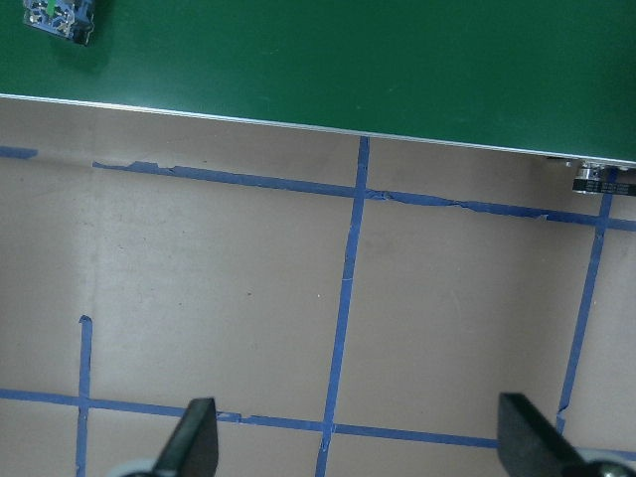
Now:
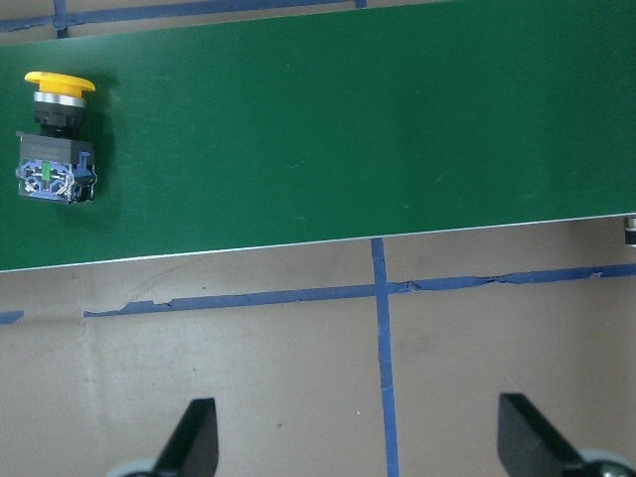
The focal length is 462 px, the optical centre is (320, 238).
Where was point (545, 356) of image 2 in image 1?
[485, 277]
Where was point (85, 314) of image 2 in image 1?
[94, 164]
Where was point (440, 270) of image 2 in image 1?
[413, 186]
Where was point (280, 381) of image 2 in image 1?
[257, 256]
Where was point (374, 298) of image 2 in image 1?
[351, 199]
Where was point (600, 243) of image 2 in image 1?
[552, 190]
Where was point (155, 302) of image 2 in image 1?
[159, 165]
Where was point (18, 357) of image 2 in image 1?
[26, 191]
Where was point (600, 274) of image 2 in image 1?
[546, 216]
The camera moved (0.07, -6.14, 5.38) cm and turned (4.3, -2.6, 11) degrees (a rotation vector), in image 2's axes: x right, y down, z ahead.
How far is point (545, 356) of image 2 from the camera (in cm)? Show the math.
In image 1: (485, 277)
Lens distortion: small
Without the rotation = (485, 277) rotated by (-4.3, 2.6, -11) degrees = (518, 278)
Shift in y = 278 - 356 = -78 px
Pixels from centre = 278 - 238 = 40 px
Depth = (focal length * move down - pixels from centre * move ahead) / shift = (462 * (-6.14) - 40 * 5.38) / (-78) = (-2836.68 - 215.2) / (-78) = -3051.88 / (-78) = 39.1 cm
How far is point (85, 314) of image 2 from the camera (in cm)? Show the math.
In image 1: (94, 164)
Lens distortion: small
Without the rotation = (94, 164) rotated by (-4.3, 2.6, -11) degrees = (114, 241)
Shift in y = 241 - 314 = -73 px
Pixels from centre = 241 - 238 = 3 px
Depth = (focal length * move down - pixels from centre * move ahead) / shift = (462 * (-6.14) - 3 * 5.38) / (-73) = (-2836.68 - 16.14) / (-73) = -2852.82 / (-73) = 39.1 cm
